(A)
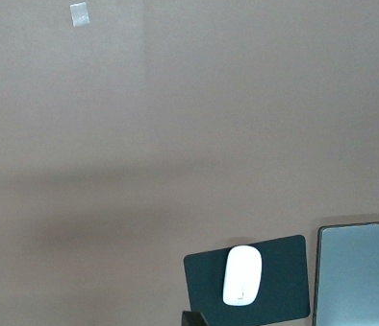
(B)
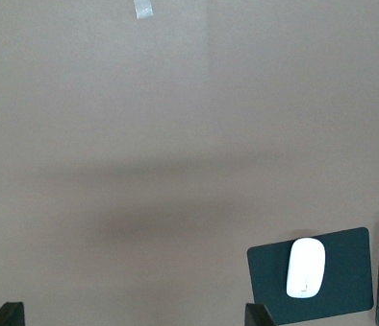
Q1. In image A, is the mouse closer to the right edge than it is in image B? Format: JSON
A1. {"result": "no"}

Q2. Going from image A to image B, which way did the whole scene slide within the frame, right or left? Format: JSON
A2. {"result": "right"}

